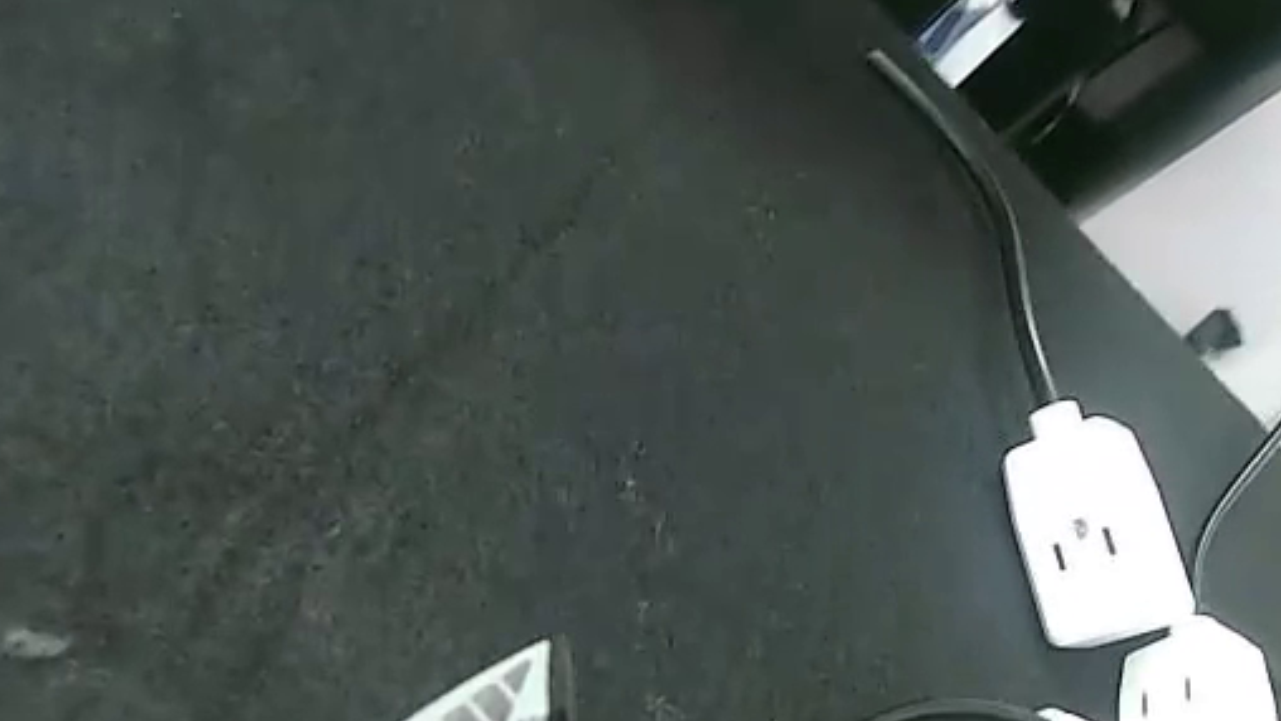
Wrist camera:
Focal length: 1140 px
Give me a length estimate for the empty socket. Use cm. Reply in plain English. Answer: Best guess, 5.9 cm.
